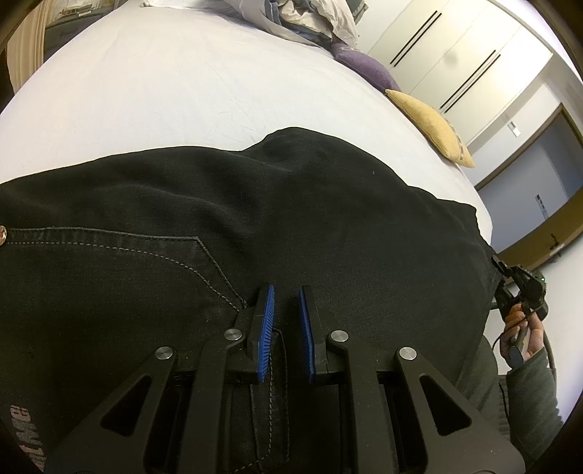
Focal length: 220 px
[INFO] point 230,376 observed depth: 6 centimeters
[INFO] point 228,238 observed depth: 13 centimeters
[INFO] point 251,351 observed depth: 7 centimeters
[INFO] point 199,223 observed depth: 12 centimeters
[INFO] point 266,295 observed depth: 11 centimeters
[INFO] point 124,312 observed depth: 9 centimeters
